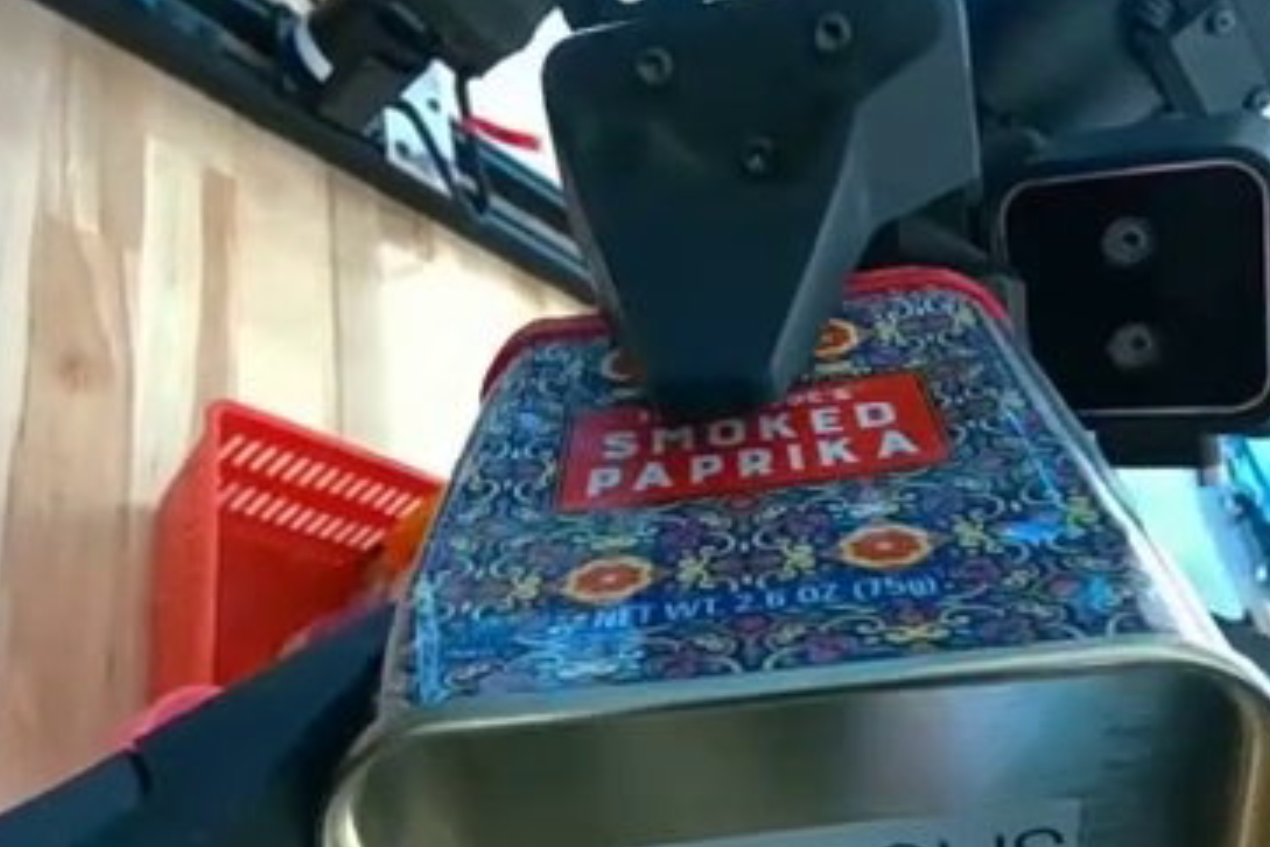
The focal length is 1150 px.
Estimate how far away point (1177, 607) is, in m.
0.075
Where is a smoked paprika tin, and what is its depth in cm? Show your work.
Position in the image: (809, 806)
Edges: (386, 684), (1268, 684)
Apparent span = 1268 − 386 = 882 px
Actual span ≈ 5.8 cm
Depth = focal length × actual span / apparent span = 1150 × 5.8 / 882 = 7.6 cm
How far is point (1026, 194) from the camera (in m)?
0.198
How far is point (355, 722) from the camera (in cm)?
8.3
